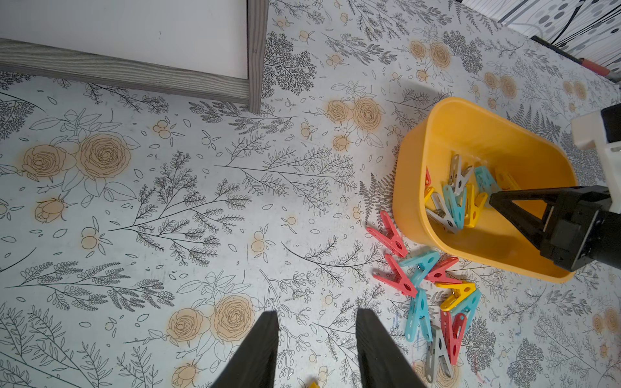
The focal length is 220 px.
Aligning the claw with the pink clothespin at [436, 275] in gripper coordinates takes 15.3 centimeters to the right and 11.8 centimeters down.
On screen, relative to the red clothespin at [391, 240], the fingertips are lower.
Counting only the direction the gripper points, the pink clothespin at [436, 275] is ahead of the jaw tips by 13.5 centimeters.
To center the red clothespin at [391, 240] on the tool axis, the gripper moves 9.1 centimeters to the right and 7.1 centimeters down.
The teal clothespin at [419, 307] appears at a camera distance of 25.0 centimeters.
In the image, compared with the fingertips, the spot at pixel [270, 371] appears lower.
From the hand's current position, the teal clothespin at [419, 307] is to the right.
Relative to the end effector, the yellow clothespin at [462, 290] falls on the right.
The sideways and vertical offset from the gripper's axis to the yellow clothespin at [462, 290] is 18.6 centimeters to the right and 13.4 centimeters down.
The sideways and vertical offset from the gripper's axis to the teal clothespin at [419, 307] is 12.2 centimeters to the right and 13.4 centimeters down.
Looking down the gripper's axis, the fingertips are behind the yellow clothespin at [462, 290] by 12.9 centimeters.
